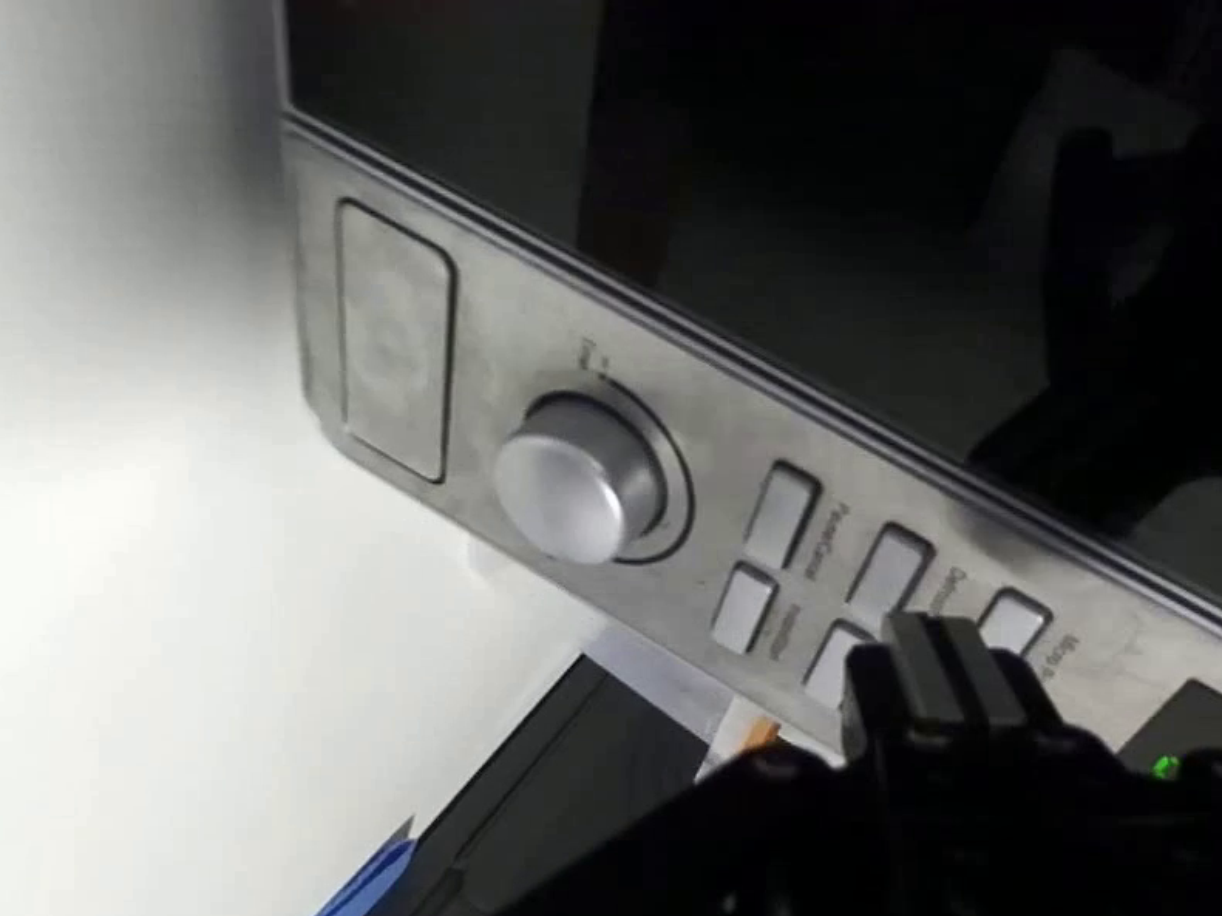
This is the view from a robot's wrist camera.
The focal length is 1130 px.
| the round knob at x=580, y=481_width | 2.9 centimeters. |
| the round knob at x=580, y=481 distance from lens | 20.2 centimeters. |
